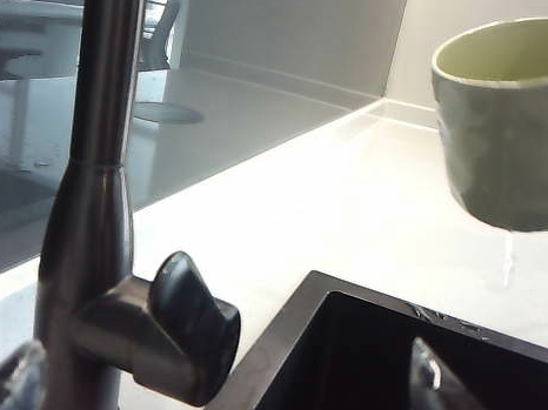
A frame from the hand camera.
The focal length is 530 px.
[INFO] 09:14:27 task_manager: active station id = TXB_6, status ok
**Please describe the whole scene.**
A dark faucet with a side lever stands at the left beside a black sink set into a bright white countertop. A greyish-green cup is at the upper right, and a glossy grey panel behind the counter shows reflections. Parts of what look like the gripper's tips show at the bottom of the view.

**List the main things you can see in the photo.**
Dark faucet, black sink, green cup, white countertop, glossy grey panel, gripper tips

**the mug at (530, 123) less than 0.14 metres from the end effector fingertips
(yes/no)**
No.

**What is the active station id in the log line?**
TXB_6

